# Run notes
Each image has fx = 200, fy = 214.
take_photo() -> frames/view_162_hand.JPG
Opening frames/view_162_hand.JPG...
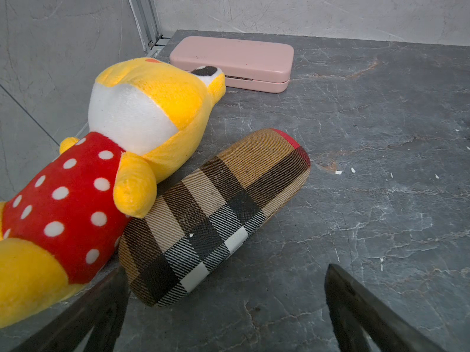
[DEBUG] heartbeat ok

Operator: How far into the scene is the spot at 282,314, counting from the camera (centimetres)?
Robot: ~13.1 cm
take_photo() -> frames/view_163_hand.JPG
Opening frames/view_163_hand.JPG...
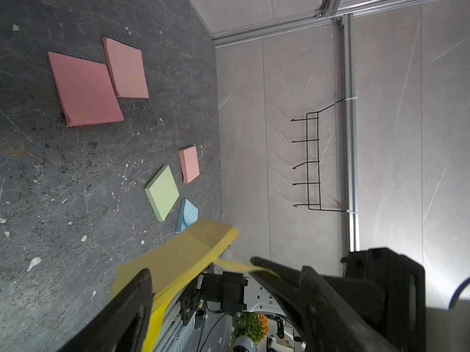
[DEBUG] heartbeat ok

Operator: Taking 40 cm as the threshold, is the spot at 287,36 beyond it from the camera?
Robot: yes
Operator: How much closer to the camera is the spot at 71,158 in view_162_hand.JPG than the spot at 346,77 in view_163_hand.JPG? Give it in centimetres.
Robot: 56.6 cm
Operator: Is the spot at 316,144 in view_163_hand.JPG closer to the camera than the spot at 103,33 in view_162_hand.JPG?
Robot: no
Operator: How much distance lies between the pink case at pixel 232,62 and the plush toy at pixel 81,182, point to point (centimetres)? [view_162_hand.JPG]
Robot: ~20.6 cm
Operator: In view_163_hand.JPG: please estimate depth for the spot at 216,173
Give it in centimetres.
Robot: ~73.3 cm
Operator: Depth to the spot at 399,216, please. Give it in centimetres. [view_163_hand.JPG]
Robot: ~71.1 cm
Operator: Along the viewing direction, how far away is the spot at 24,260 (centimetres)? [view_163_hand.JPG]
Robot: ~18.2 cm
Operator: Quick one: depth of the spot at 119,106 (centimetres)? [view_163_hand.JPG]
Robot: ~29.3 cm
